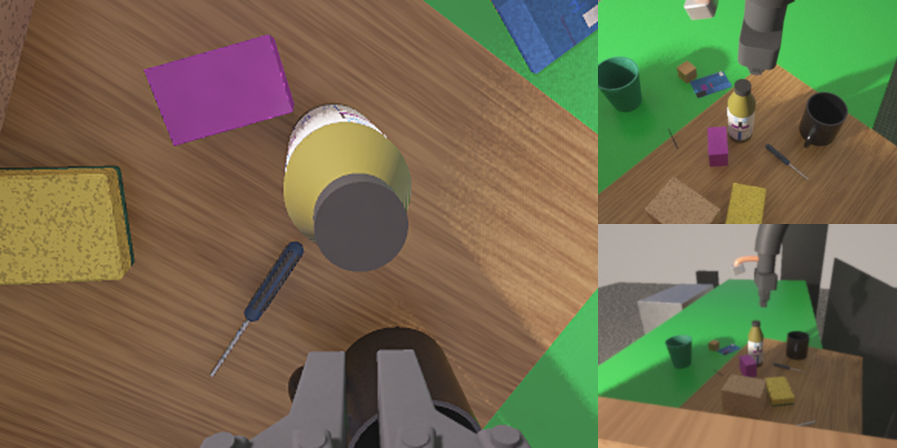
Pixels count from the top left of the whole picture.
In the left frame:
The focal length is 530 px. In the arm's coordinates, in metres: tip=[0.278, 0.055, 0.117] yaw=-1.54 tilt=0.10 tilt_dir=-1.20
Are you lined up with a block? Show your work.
Block: pixel (220, 89)
Where the gripper would land: (336, 248)
Gap right in the picture ~ -0.048 m
Gap up in the picture ~ 0.058 m
Picture right, in the arm's axes = (cos(yaw), sin(yaw)) = (cos(-1.54), sin(-1.54)) = (0.031, -1.000)
Picture up, in the arm's axes = (-sin(yaw), cos(yaw)) = (1.000, 0.031)
Move = gap right * picture right + gap up * picture up = -0.048 * (0.031, -1.000) + 0.058 * (1.000, 0.031) = (0.057, 0.050) m
New position = tip + move = (0.278, 0.055) + (0.057, 0.050) = (0.335, 0.105) m
Length of the move = sqrt(0.057**2 + 0.050**2) = 0.076 m
Lined up (within 0.02 m)? 0.076 >= 0.02, so no
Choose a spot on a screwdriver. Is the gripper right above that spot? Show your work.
Screwdriver: pixel (265, 293)
Where the gripper would land: (336, 248)
Gap right in the picture ~ -0.039 m
Gap up in the picture ~ -0.068 m
Picture right, in the arm's axes = (cos(yaw), sin(yaw)) = (cos(-1.54), sin(-1.54)) = (0.031, -1.000)
Picture up, in the arm's axes = (-sin(yaw), cos(yaw)) = (1.000, 0.031)
Move = gap right * picture right + gap up * picture up = -0.039 * (0.031, -1.000) + (-0.068) * (1.000, 0.031) = (-0.069, 0.037) m
New position = tip + move = (0.278, 0.055) + (-0.069, 0.037) = (0.209, 0.092) m
Length of the move = sqrt((-0.069)**2 + 0.037**2) = 0.078 m
Lined up (within 0.02 m)? 0.078 >= 0.02, so no
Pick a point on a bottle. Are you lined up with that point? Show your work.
Bottle: pixel (350, 202)
Where the gripper would land: (336, 248)
Gap right in the picture ~ 0.003 m
Gap up in the picture ~ 0.029 m
Picture right, in the arm's axes = (cos(yaw), sin(yaw)) = (cos(-1.54), sin(-1.54)) = (0.031, -1.000)
Picture up, in the arm's axes = (-sin(yaw), cos(yaw)) = (1.000, 0.031)
Move = gap right * picture right + gap up * picture up = 0.003 * (0.031, -1.000) + 0.029 * (1.000, 0.031) = (0.029, -0.002) m
New position = tip + move = (0.278, 0.055) + (0.029, -0.002) = (0.307, 0.053) m
Length of the move = sqrt(0.029**2 + (-0.002)**2) = 0.029 m
Lined up (within 0.02 m)? 0.029 >= 0.02, so no
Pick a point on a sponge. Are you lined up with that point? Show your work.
Sponge: pixel (28, 225)
Where the gripper would land: (336, 248)
Gap right in the picture ~ -0.161 m
Gap up in the picture ~ -0.012 m (measured in the arm's xy plane; from this camera angle, the point appears above the landing spot)
Picture right, in the arm's axes = (cos(yaw), sin(yaw)) = (cos(-1.54), sin(-1.54)) = (0.031, -1.000)
Picture up, in the arm's axes = (-sin(yaw), cos(yaw)) = (1.000, 0.031)
Move = gap right * picture right + gap up * picture up = -0.161 * (0.031, -1.000) + (-0.012) * (1.000, 0.031) = (-0.017, 0.161) m
New position = tip + move = (0.278, 0.055) + (-0.017, 0.161) = (0.261, 0.216) m
Length of the move = sqrt((-0.017)**2 + 0.161**2) = 0.162 m
Lined up (within 0.02 m)? 0.162 >= 0.02, so no
